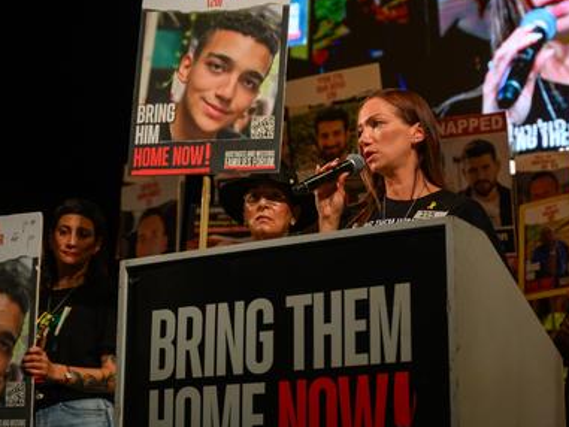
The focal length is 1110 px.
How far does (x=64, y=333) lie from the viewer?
3.69 m

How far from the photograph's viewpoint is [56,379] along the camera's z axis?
3.55 m

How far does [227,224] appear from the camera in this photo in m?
4.78

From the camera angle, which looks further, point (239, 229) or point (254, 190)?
point (239, 229)

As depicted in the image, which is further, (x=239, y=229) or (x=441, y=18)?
(x=441, y=18)

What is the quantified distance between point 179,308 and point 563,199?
2.88m

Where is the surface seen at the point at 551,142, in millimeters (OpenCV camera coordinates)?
(1547, -410, 6344)

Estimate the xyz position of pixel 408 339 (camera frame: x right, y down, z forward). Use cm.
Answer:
(18, 18, 158)

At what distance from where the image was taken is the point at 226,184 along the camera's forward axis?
3567 millimetres

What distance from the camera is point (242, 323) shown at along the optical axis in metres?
1.75

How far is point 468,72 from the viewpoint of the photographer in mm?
6822

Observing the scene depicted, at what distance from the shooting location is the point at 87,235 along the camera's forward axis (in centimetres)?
385

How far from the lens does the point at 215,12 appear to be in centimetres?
325

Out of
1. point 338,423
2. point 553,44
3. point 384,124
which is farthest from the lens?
point 553,44

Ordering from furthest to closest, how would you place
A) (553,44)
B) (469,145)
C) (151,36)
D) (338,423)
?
1. (553,44)
2. (469,145)
3. (151,36)
4. (338,423)

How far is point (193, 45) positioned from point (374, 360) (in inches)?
73.1

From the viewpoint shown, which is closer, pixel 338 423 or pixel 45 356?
pixel 338 423

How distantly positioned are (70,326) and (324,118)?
1.68 meters

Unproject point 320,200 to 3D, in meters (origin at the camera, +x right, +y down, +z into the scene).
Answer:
(0.09, -0.03, 2.80)

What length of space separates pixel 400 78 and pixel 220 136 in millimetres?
4148

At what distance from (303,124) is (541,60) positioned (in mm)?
2197

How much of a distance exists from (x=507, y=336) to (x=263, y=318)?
379 millimetres

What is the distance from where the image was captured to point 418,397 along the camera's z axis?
155 centimetres
